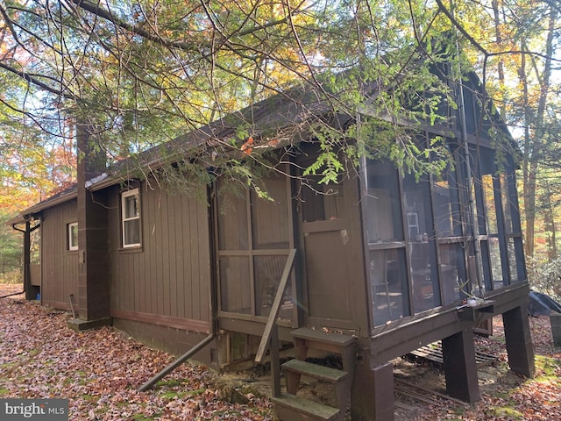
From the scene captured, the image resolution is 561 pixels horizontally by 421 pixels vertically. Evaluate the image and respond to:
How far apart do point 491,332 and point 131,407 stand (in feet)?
23.9

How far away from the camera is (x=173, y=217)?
21.3 feet

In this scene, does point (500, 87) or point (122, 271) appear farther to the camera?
point (122, 271)

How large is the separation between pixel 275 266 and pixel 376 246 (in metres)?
1.31

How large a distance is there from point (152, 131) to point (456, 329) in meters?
4.50

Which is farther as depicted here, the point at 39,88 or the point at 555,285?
the point at 555,285

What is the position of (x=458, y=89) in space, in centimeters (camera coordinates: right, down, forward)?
(267, -180, 570)

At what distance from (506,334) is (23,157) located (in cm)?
841

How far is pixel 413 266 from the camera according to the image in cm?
451

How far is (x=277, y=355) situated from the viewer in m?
3.96

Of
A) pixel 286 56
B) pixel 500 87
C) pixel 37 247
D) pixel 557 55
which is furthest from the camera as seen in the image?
pixel 37 247

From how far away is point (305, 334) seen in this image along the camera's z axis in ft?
13.4

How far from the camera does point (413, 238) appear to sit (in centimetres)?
458

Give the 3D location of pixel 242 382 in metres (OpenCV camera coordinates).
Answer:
(-0.50, 2.27, 5.02)

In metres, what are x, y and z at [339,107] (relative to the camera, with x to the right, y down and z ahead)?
(0.51, -0.90, 3.31)

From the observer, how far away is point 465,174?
220 inches

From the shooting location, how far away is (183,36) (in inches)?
136

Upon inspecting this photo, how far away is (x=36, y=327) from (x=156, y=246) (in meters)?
4.01

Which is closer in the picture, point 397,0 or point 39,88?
point 397,0

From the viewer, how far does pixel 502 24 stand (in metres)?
6.88

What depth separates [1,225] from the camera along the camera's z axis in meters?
19.0

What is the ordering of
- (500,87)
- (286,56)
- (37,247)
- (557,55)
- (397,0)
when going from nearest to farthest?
(397,0), (286,56), (557,55), (500,87), (37,247)

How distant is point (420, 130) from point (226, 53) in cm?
247
